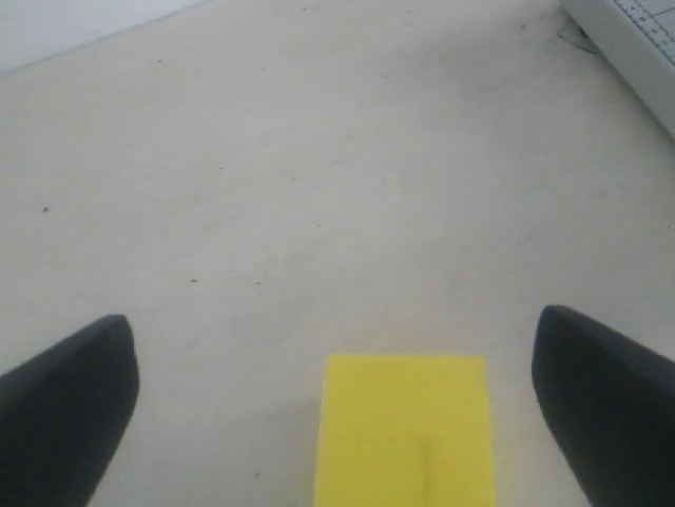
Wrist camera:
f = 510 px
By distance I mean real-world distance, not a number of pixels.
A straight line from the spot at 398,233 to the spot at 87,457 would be 217 millimeters long.
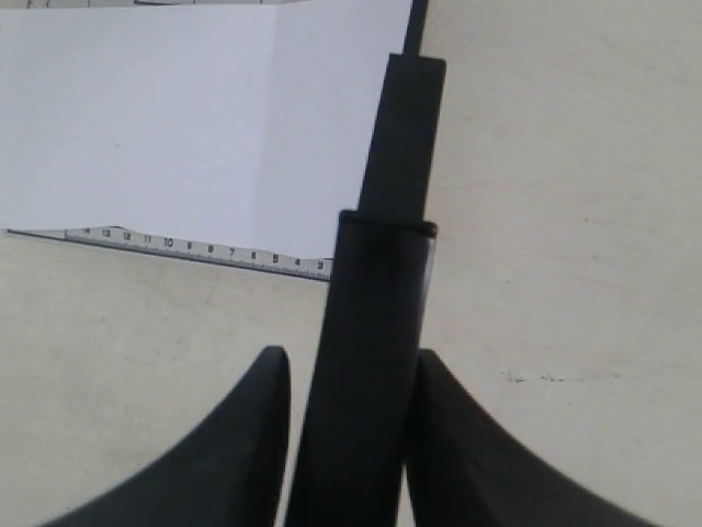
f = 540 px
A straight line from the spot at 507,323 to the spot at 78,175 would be 211 millimeters long.
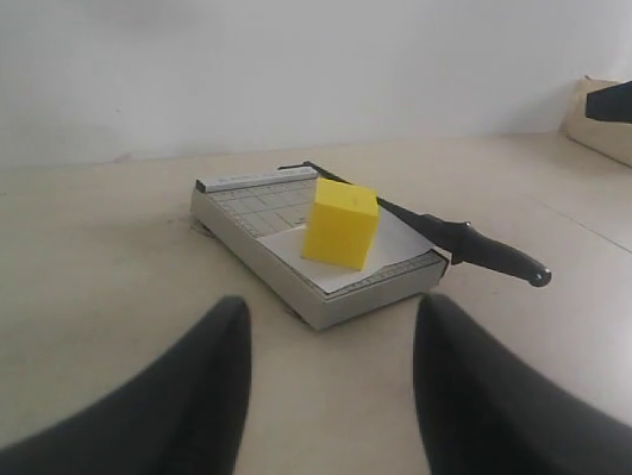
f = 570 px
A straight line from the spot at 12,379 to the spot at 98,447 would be 392 millimeters long.
